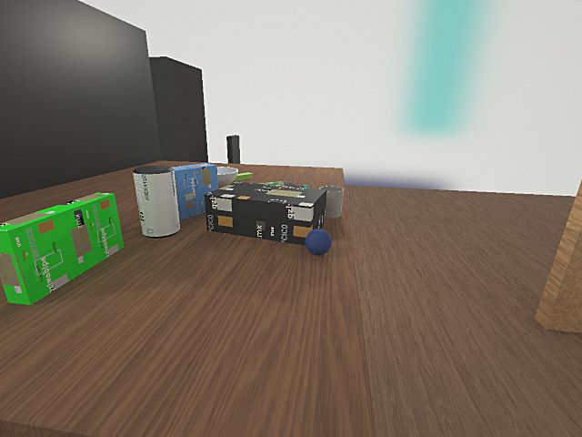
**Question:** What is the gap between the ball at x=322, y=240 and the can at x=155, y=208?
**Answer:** 9.7 inches

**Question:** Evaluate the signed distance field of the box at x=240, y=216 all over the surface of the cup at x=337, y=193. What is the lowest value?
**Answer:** 1.5 inches

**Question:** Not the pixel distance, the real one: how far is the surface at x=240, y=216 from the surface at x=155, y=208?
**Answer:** 5.7 inches

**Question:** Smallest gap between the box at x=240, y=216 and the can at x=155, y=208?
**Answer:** 2.0 inches

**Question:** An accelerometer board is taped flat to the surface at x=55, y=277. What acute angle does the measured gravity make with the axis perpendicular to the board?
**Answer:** 90 deg

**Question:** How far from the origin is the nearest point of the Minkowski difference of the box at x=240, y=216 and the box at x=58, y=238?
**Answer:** 5.6 inches

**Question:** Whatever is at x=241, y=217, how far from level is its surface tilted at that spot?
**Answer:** 90 deg

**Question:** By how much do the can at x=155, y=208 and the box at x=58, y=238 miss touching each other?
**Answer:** 1.8 inches

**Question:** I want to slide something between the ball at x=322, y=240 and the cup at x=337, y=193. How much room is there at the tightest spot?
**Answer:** 6.6 inches

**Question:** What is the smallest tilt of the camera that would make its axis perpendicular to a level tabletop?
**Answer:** 71 deg

